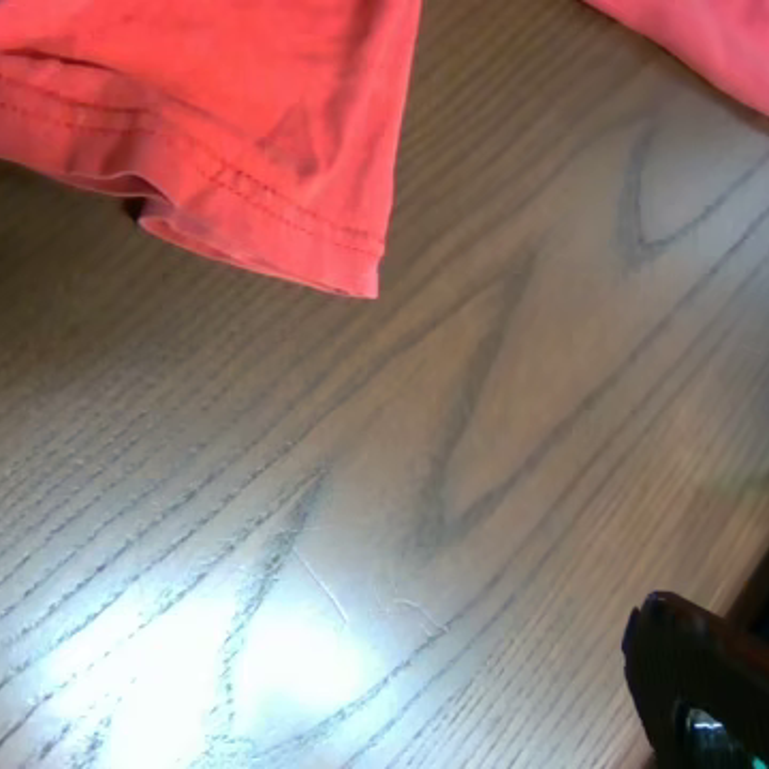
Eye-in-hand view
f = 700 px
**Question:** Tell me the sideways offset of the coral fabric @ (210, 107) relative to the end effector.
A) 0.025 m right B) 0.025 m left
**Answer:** B

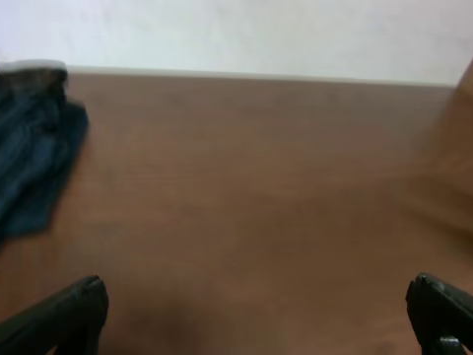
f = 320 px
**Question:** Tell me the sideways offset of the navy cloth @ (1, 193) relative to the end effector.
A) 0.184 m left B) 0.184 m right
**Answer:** A

